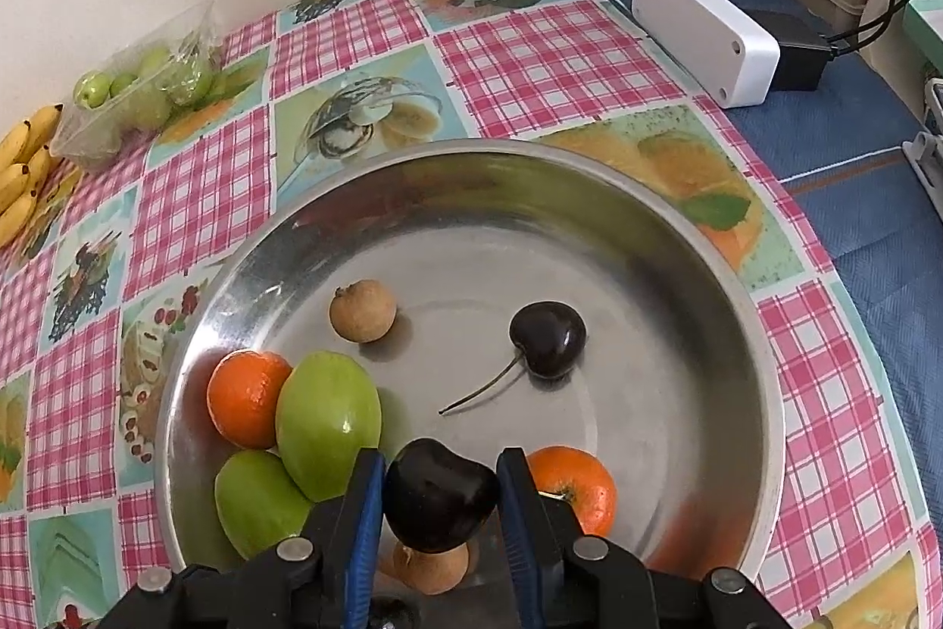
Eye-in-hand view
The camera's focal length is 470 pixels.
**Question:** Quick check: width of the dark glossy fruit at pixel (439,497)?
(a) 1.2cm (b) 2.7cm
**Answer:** (b) 2.7cm

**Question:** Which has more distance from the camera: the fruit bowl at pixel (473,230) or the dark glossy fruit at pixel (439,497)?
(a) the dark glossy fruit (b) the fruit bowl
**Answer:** (b) the fruit bowl

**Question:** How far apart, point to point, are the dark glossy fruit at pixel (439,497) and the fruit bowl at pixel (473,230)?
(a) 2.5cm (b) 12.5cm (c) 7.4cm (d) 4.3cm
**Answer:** (b) 12.5cm

